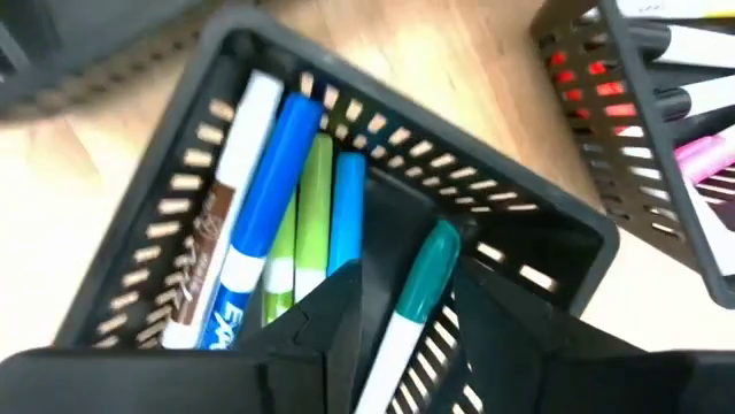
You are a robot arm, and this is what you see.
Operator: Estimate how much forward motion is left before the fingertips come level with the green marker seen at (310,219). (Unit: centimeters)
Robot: around 1.2 cm
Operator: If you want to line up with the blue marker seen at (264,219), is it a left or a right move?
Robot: left
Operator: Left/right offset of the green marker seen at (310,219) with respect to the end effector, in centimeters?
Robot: 2.9 cm left
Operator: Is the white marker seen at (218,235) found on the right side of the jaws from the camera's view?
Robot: no
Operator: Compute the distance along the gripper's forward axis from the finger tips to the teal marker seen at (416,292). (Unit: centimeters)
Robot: around 1.5 cm
